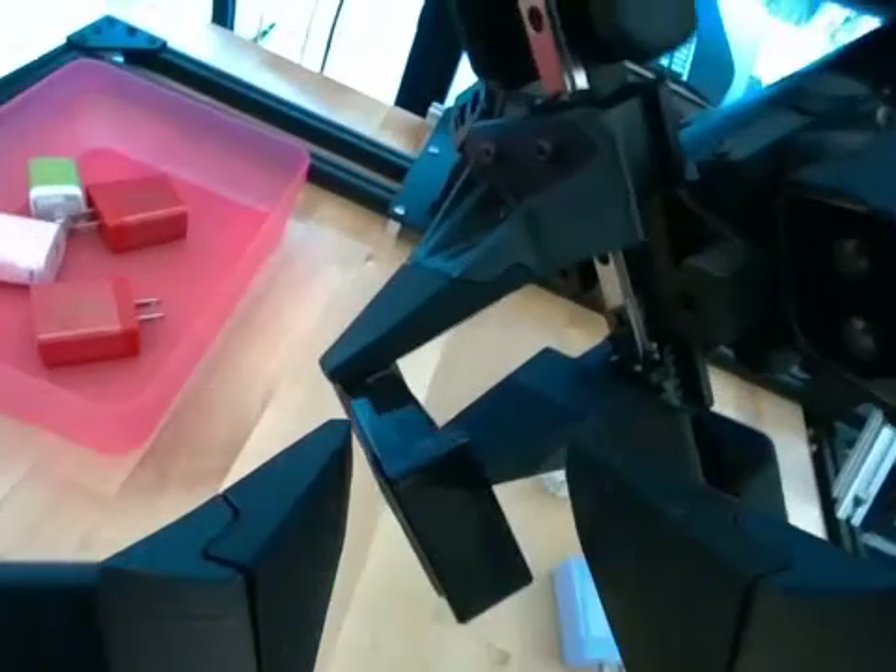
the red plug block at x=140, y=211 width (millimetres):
57
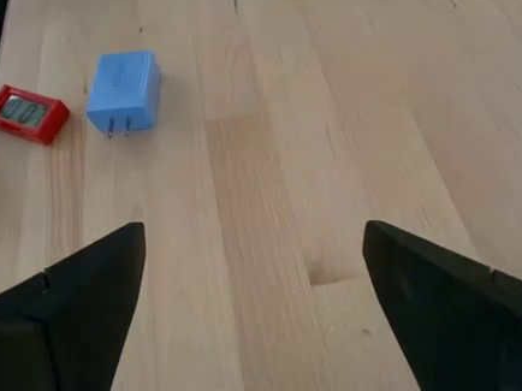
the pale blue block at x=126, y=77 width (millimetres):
49
